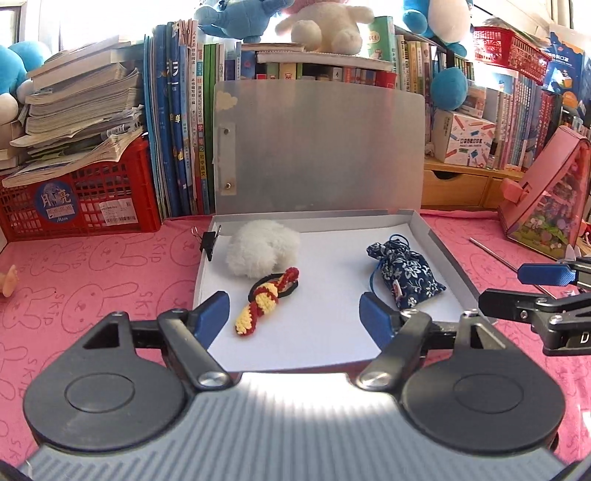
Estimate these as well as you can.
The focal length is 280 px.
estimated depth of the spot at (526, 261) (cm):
35.8
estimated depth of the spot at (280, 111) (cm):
35.6
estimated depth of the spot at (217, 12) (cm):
29.3
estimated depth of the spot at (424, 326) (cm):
8.4
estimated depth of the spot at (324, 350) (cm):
23.8
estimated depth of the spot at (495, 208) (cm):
48.8
